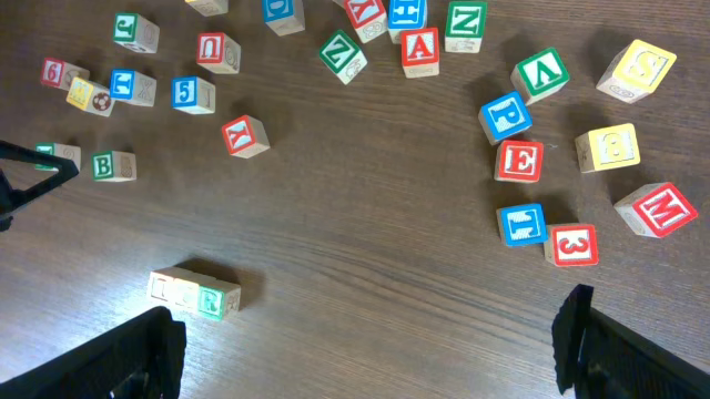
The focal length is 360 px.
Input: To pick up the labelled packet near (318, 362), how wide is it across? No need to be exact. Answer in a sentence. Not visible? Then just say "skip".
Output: skip
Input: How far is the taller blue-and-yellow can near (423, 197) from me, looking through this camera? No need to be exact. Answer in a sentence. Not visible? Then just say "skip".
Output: skip
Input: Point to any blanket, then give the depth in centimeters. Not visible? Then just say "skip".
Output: skip
